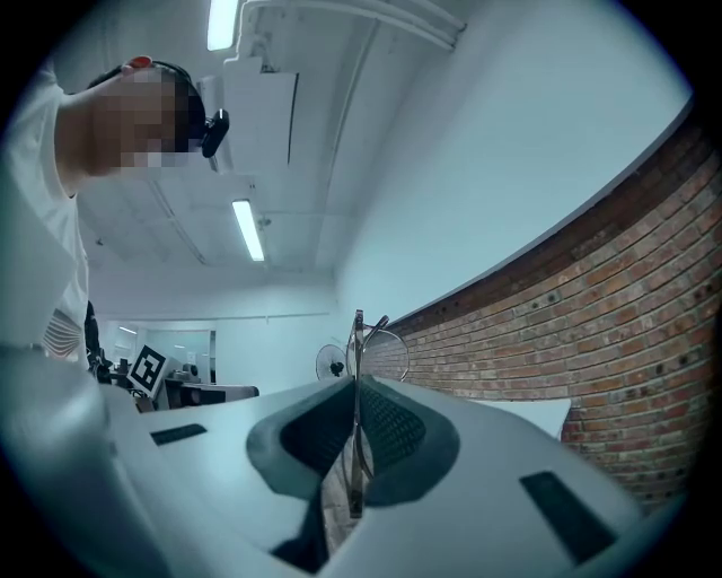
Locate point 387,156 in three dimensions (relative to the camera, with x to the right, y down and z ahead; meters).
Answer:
(0.271, -1.345, 1.418)

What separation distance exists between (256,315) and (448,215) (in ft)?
11.12

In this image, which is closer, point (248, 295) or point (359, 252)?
point (359, 252)

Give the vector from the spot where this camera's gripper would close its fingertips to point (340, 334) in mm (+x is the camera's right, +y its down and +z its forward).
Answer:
(-388, 792, 3171)

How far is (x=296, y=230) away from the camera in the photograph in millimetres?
2530

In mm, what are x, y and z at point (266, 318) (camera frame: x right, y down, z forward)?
(-1791, 520, 3011)

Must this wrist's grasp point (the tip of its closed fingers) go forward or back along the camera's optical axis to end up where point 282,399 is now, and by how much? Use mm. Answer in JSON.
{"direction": "back", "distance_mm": 32}

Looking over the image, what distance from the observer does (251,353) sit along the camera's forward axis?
270.4cm

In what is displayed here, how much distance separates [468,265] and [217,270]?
13.969 ft

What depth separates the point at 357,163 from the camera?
5.433 ft

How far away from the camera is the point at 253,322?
114.66 inches

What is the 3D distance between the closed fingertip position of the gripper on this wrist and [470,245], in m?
0.92

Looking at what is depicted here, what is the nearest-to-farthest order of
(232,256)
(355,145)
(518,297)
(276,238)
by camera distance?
(518,297)
(355,145)
(276,238)
(232,256)

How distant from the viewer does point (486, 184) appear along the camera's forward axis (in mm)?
622

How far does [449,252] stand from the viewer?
0.90 meters

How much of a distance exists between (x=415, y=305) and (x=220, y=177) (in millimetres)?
2680

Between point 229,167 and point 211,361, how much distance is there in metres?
3.25

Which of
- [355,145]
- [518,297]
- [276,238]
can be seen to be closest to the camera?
[518,297]

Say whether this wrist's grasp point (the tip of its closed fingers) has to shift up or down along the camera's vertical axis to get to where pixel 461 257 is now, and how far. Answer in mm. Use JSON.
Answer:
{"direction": "up", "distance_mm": 234}

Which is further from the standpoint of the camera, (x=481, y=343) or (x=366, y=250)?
(x=366, y=250)

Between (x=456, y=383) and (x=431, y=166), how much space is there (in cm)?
146.6

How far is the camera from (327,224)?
8.164 ft

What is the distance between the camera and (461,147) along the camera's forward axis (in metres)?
0.69

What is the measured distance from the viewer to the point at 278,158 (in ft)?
3.87

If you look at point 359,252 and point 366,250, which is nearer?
point 366,250

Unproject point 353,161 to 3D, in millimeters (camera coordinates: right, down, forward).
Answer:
(-73, -1459, 1641)

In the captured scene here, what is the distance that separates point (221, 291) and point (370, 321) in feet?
10.14
